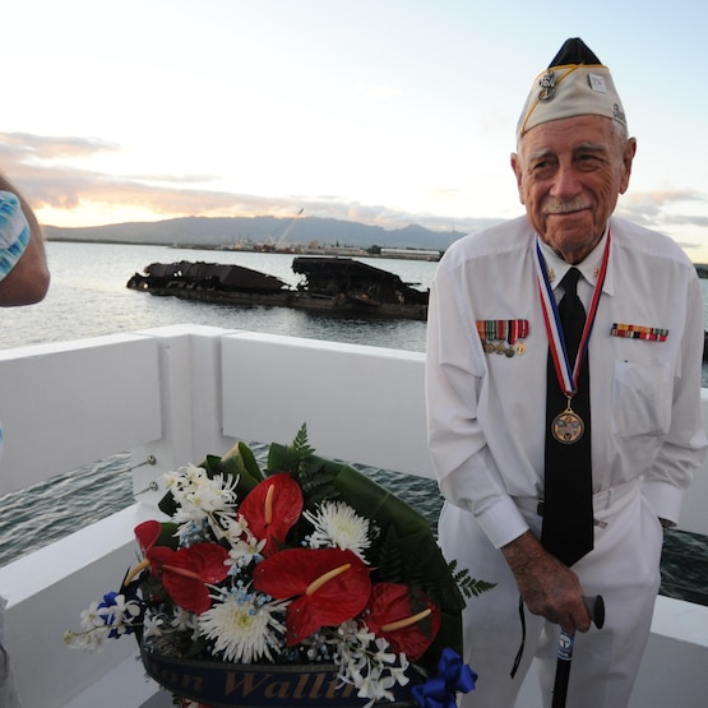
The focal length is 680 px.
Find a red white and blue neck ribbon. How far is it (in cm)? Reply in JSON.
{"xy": [554, 322], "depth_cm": 138.7}
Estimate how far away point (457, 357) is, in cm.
142.4
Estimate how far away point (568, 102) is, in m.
1.318
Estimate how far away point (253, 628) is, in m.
0.923
